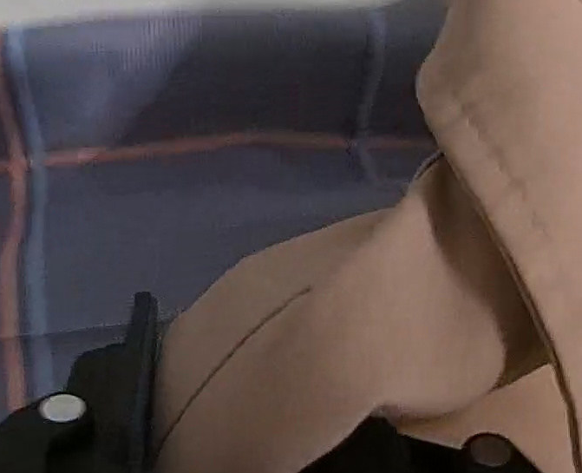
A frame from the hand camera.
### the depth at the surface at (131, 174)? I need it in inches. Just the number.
10.3

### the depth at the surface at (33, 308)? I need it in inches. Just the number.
8.4

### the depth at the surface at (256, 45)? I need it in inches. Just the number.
10.0

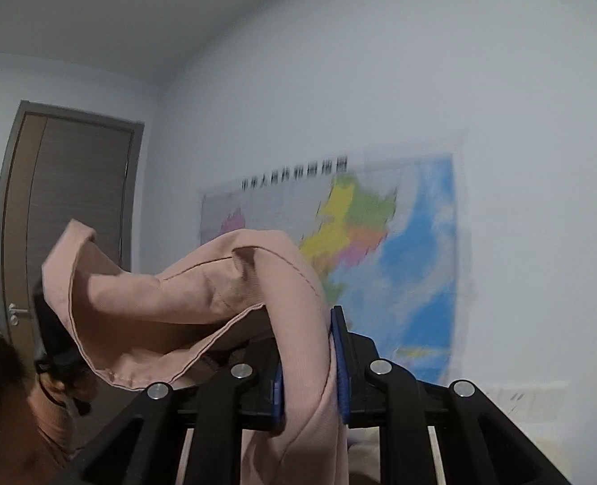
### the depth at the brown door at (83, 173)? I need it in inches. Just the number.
53.3

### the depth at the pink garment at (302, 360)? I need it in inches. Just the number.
3.4

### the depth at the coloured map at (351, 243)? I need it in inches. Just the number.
26.1

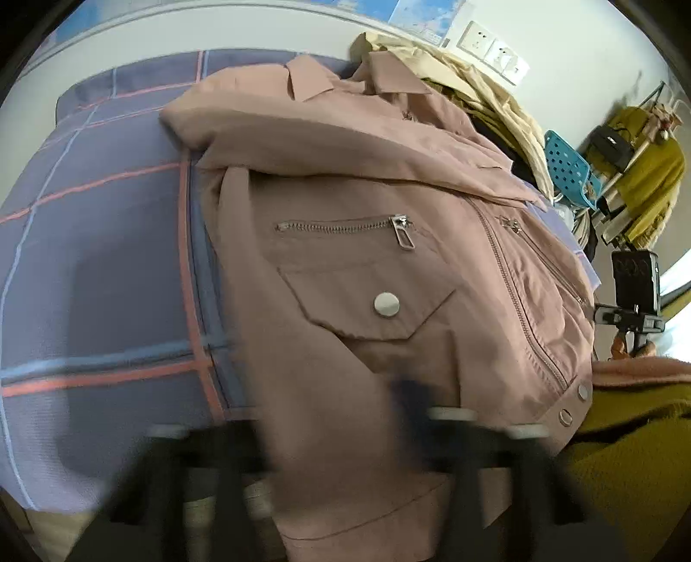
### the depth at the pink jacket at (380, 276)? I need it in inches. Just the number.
6.1

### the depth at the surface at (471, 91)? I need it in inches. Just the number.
13.0

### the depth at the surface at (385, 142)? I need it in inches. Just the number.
7.3

